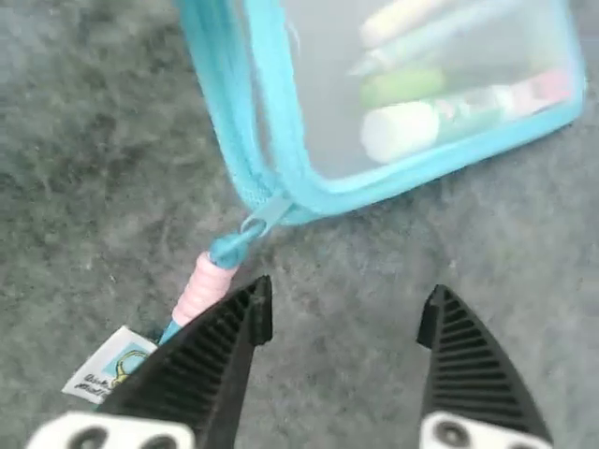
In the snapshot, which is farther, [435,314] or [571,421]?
[571,421]

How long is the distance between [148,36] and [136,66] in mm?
15

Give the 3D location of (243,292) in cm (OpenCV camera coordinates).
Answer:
(-1.9, 1.9, 12.2)

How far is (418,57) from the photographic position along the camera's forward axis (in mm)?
215

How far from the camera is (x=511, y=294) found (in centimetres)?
22.0

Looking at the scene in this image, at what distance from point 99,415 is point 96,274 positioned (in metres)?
0.106

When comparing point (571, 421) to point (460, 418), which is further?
point (571, 421)

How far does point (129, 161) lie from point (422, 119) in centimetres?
13.6

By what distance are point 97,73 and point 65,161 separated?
0.128 feet

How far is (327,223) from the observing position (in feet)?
0.644

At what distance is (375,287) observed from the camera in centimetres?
20.0

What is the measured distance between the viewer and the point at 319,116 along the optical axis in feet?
0.643

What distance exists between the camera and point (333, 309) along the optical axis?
0.193 metres

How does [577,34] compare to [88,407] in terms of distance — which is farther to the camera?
[577,34]

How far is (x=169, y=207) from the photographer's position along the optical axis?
0.584ft

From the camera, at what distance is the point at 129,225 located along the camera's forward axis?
0.568ft

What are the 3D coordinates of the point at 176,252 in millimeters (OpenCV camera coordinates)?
(-55, 11, 177)

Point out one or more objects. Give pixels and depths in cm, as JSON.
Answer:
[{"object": "small printed tag", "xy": [108, 369], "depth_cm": 16.7}, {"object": "pink bead", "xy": [211, 279], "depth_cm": 16.7}]
